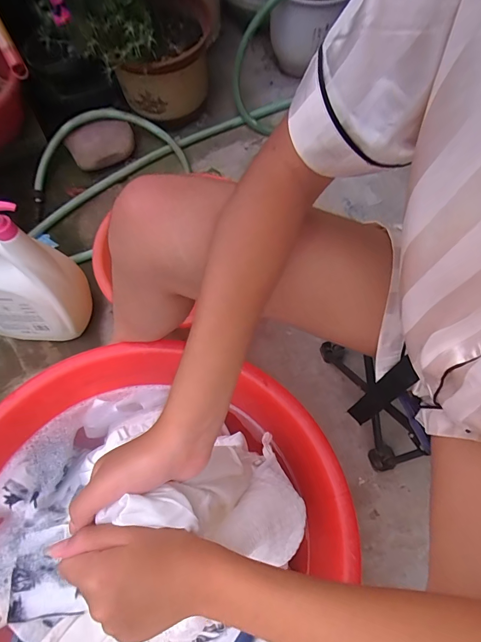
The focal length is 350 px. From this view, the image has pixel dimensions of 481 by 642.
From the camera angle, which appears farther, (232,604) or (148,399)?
(148,399)

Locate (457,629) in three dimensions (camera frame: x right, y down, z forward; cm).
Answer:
(11.1, 15.8, 15.6)

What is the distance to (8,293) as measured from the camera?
2.142 ft

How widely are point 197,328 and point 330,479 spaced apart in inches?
12.44

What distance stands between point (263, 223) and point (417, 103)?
0.115 m

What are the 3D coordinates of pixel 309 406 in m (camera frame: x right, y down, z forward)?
(0.137, 0.177, 0.678)

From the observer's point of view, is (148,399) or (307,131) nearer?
(307,131)

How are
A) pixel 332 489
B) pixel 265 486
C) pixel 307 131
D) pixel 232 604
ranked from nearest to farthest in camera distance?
pixel 232 604, pixel 307 131, pixel 265 486, pixel 332 489

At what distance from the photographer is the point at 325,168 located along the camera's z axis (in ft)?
0.922

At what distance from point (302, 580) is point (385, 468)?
47.1 cm

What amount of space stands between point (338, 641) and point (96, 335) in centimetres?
74.8

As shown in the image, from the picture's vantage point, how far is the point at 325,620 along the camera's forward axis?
0.175m

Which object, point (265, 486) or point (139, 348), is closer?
point (265, 486)

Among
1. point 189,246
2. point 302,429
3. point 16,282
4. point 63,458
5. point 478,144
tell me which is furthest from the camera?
point 16,282

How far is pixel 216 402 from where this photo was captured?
0.258 m

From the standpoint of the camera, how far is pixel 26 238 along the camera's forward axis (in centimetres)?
61.2

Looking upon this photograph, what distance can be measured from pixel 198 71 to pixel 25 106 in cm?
42.5

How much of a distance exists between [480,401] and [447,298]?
3.45 inches

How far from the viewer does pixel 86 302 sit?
2.464 feet

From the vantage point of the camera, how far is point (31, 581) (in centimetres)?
44.5

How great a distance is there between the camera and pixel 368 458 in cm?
61.4

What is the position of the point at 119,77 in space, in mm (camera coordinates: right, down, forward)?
(-282, -548, 925)

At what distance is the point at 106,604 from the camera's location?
0.199 m
